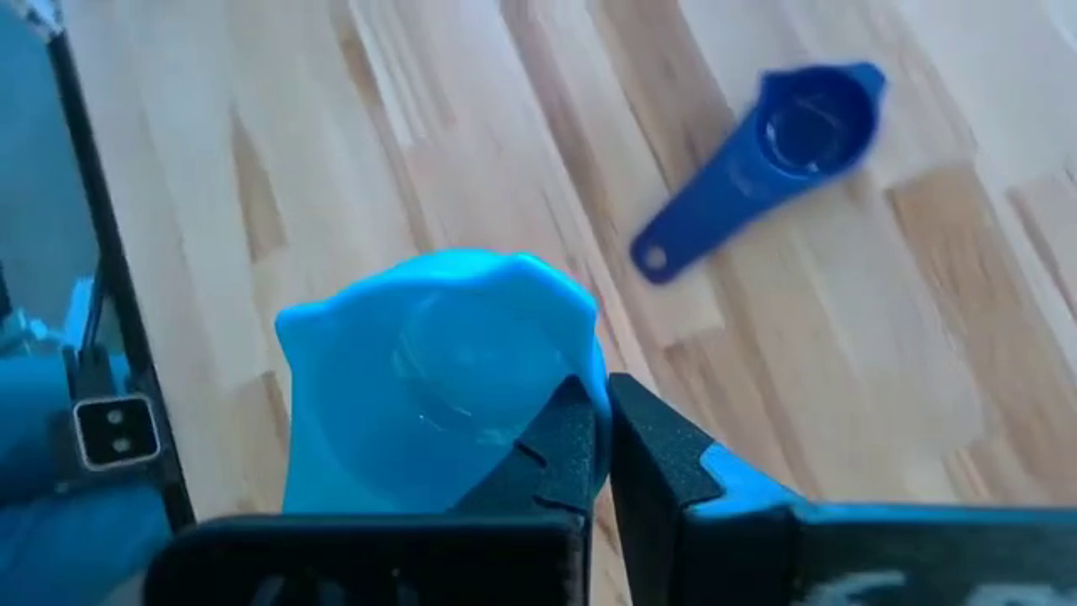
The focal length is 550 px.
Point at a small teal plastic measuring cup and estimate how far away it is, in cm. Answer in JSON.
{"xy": [431, 356], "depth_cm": 12.1}
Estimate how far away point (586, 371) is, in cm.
10.0
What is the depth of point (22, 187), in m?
0.423
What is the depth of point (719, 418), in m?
0.270
